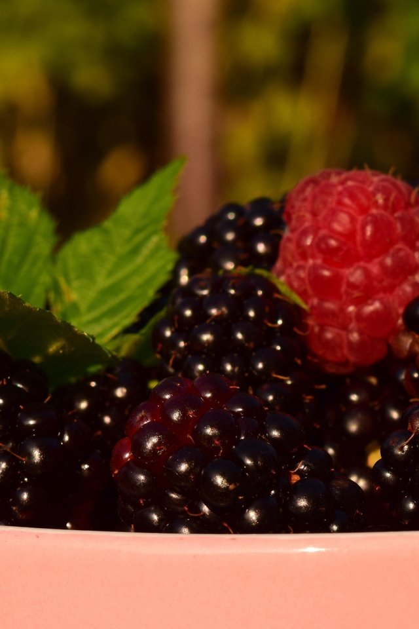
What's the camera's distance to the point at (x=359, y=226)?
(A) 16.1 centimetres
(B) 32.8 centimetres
(A) 16.1 centimetres

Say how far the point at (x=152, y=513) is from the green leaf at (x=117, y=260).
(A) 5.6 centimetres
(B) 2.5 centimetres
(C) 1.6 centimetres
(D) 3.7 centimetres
(A) 5.6 centimetres

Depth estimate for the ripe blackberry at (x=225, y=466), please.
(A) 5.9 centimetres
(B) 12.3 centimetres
(B) 12.3 centimetres

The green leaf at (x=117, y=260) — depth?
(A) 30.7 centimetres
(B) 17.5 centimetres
(B) 17.5 centimetres

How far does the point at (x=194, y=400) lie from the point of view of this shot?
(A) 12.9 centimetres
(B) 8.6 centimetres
(A) 12.9 centimetres

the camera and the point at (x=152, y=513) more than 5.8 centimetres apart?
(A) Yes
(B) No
(A) Yes

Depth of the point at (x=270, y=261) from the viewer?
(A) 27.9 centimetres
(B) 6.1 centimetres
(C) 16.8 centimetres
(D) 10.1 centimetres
(C) 16.8 centimetres

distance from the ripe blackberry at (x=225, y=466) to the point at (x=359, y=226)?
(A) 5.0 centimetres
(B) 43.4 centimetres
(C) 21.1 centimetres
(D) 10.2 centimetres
(A) 5.0 centimetres

